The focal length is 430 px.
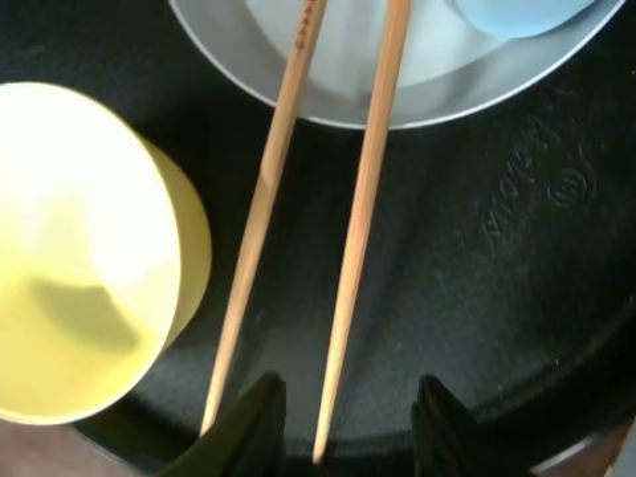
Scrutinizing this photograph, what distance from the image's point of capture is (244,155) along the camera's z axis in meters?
0.189

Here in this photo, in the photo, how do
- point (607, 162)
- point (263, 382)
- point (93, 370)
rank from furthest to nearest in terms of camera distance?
point (93, 370), point (607, 162), point (263, 382)

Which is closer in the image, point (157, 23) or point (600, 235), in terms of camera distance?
point (600, 235)

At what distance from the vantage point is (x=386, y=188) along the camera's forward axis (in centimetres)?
17.5

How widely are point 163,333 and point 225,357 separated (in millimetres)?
49

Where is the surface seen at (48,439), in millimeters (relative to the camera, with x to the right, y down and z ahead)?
(-136, 102, 226)

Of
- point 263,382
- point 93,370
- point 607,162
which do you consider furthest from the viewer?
point 93,370

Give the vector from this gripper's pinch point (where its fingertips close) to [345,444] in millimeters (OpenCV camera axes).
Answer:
(6, 55, 92)

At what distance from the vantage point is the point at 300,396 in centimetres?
19.0

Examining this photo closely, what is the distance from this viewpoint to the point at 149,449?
196 millimetres

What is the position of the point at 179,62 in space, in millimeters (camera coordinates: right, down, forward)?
(-61, -78, 194)

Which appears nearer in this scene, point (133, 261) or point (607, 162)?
point (607, 162)

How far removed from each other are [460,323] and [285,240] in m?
0.081

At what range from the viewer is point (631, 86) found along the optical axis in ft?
0.491

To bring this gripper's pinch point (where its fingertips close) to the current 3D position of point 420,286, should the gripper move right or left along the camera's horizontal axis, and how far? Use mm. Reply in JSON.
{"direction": "right", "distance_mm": 36}

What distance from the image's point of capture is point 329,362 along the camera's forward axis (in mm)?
184

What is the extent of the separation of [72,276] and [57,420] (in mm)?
70

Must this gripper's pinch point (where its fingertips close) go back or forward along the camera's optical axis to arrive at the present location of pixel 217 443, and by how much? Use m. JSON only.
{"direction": "back", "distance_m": 0.030}

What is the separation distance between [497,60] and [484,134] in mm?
27

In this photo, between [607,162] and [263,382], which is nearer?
[263,382]

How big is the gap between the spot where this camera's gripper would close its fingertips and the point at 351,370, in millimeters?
92

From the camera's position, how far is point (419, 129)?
0.559 feet

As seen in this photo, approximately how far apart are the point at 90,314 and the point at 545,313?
198 mm

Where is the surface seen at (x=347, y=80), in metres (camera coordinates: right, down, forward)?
(0.012, -0.064, 0.173)

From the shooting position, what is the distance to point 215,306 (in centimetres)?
19.6

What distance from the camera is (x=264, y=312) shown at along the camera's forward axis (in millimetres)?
191

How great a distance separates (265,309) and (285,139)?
0.244 ft
